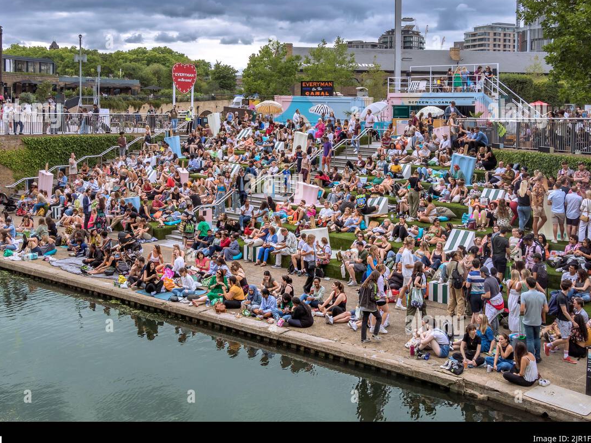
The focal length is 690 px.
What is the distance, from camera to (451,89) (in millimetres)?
34157

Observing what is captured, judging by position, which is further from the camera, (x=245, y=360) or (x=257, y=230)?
(x=257, y=230)

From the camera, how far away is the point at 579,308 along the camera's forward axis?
499 inches

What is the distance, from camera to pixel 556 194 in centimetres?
1781

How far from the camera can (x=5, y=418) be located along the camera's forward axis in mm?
11587

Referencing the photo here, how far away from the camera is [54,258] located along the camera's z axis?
70.7 feet

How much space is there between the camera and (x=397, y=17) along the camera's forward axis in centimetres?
4270

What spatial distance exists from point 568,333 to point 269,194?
14.6 meters

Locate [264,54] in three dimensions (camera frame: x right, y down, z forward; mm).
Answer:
(-2980, -15906, 64800)

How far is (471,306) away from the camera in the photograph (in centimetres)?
1430

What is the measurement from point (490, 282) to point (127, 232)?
39.9ft

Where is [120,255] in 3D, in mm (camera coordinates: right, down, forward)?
(-5143, 1011, 20038)

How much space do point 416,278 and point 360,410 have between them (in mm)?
3429

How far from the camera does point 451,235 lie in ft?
60.0

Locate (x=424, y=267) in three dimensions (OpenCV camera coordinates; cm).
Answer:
(307, 110, 1647)

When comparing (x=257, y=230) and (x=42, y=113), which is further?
(x=42, y=113)

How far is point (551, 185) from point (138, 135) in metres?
25.2

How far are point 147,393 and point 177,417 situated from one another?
46.2 inches

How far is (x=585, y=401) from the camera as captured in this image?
11.0 meters

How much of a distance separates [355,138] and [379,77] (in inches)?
1594
